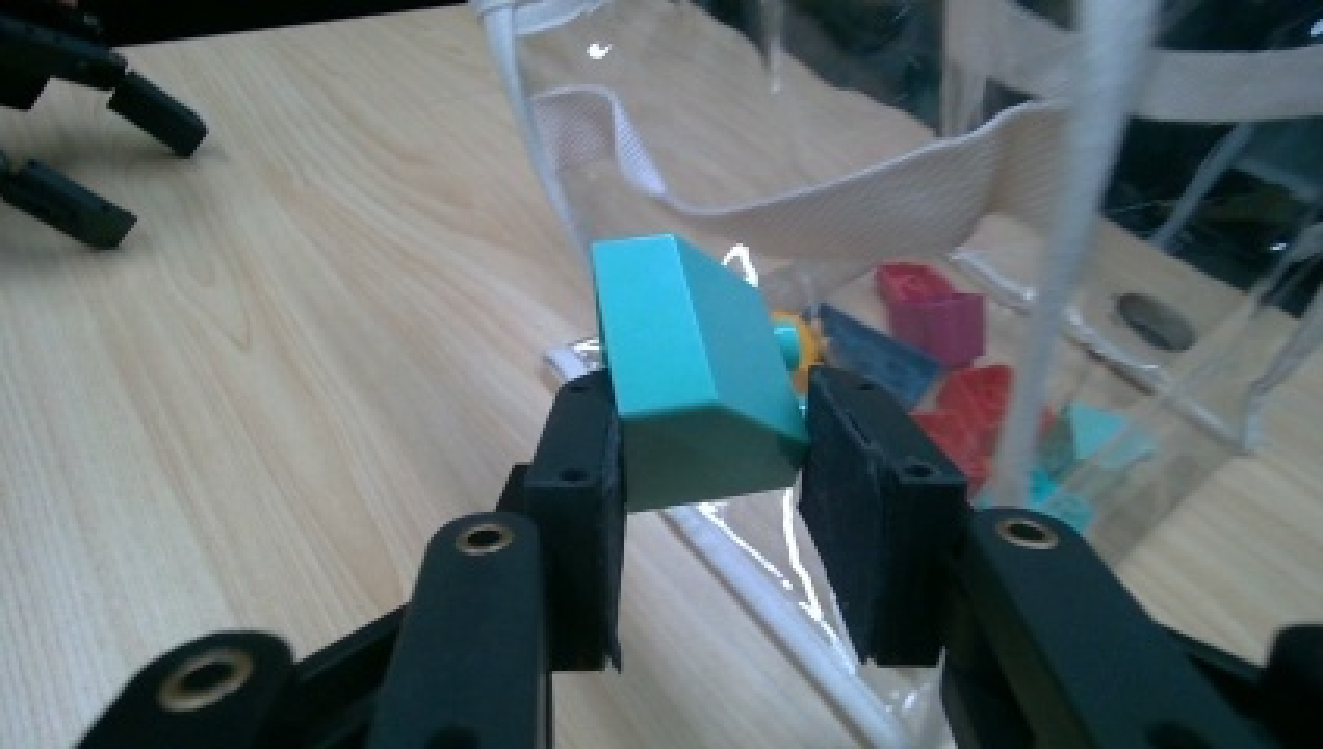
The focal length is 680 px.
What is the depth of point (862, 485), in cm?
8.0
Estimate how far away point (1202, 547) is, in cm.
26.7
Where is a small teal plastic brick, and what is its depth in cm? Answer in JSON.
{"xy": [712, 435], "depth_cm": 9.4}
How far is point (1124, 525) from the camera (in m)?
0.268
